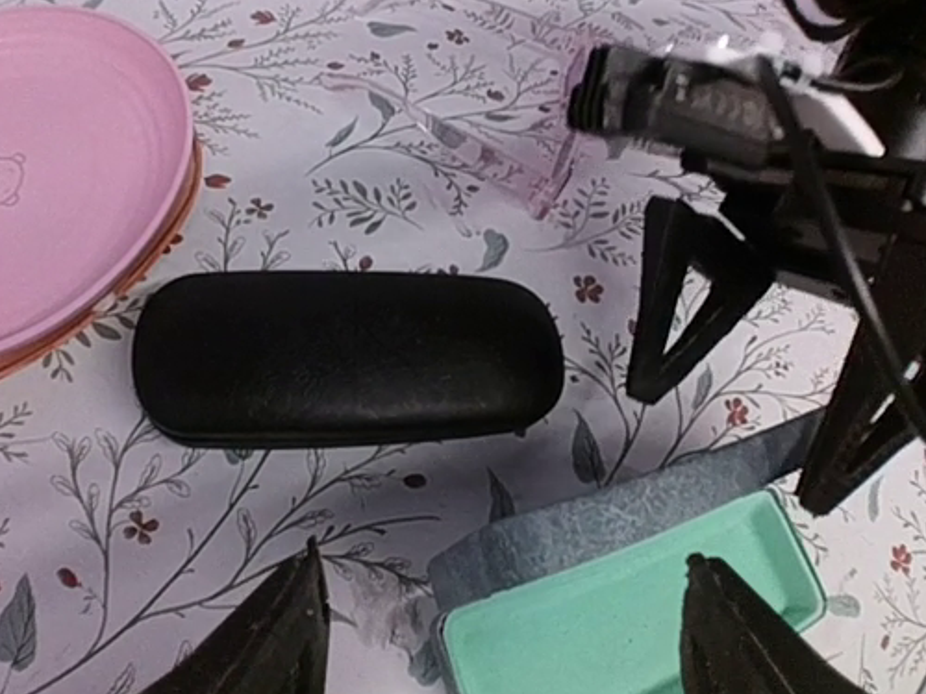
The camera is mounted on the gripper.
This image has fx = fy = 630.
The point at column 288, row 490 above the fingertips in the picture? yes
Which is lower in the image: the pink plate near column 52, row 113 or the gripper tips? the gripper tips
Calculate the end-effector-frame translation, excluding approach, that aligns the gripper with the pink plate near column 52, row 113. left 21.1 cm / up 5.2 cm
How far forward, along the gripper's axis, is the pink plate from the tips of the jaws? about 18.3 cm
